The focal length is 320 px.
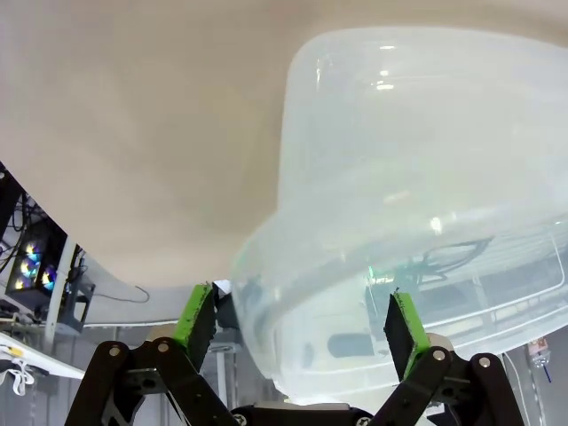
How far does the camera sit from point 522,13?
0.093 metres

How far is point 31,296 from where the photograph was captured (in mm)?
1316

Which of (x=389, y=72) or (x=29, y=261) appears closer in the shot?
(x=389, y=72)

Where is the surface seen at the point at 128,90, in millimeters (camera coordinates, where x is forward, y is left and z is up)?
(119, 67, 55)

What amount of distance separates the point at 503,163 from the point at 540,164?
41 mm

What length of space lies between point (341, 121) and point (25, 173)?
181 mm

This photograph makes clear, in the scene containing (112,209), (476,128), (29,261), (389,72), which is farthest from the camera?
(29,261)

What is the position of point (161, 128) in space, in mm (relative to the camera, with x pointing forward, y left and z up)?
(138, 57, 41)

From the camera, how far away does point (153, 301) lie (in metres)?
2.431

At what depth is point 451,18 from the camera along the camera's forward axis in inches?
3.98

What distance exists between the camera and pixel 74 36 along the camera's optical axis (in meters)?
0.094

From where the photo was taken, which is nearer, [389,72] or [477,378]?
[477,378]

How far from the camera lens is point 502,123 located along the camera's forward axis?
14.6 centimetres

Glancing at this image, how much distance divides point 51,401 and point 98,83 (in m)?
3.723

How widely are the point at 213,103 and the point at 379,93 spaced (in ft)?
0.240

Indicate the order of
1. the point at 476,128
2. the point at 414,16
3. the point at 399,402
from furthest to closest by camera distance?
the point at 476,128 → the point at 414,16 → the point at 399,402

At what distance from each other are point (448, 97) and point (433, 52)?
1.08 inches

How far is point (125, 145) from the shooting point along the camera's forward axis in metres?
0.143

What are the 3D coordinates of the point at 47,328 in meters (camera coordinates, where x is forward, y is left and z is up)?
(1.023, 0.982, -0.462)

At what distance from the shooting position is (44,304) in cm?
137.3

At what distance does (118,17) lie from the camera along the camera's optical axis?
0.093 meters

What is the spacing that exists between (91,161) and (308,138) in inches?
4.48
